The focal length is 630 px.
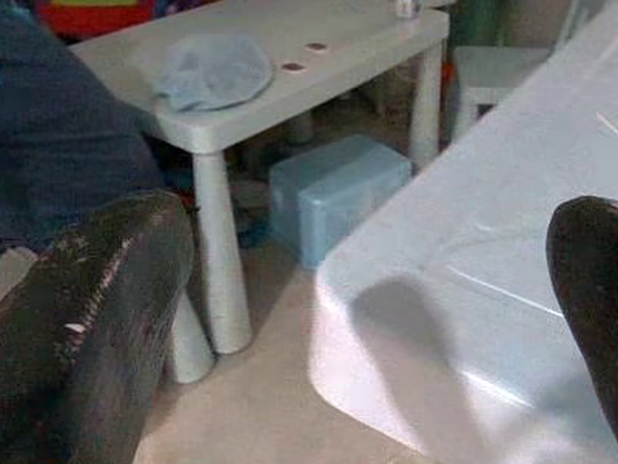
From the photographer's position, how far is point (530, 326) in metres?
0.174

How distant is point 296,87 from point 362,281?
2.885 ft

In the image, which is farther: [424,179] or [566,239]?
[424,179]

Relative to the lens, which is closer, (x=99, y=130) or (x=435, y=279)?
(x=435, y=279)

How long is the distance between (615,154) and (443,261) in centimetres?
12.0

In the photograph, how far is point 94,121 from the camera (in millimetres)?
815

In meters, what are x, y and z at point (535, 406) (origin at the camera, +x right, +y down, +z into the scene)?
(0.055, 0.042, 0.153)

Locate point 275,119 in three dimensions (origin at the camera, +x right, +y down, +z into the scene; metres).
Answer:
(-0.054, -0.181, 0.999)

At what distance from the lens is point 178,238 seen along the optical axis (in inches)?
3.97

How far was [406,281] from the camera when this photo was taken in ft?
0.607

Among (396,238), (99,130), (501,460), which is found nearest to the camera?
(501,460)

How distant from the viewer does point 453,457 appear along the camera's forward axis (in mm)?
171

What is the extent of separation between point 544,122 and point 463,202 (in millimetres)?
91

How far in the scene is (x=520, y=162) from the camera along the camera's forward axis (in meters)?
0.250

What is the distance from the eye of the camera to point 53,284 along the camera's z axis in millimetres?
69

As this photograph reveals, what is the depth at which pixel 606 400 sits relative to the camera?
0.087 meters

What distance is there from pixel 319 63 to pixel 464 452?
3.277 ft

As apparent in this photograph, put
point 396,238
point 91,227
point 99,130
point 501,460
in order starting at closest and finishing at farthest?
point 91,227 < point 501,460 < point 396,238 < point 99,130

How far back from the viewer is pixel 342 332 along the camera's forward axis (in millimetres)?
174

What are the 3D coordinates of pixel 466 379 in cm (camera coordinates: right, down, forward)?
(3.9, 3.6, 15.7)

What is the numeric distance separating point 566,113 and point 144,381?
267 mm

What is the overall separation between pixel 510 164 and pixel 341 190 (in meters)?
1.035

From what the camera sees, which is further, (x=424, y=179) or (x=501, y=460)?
(x=424, y=179)
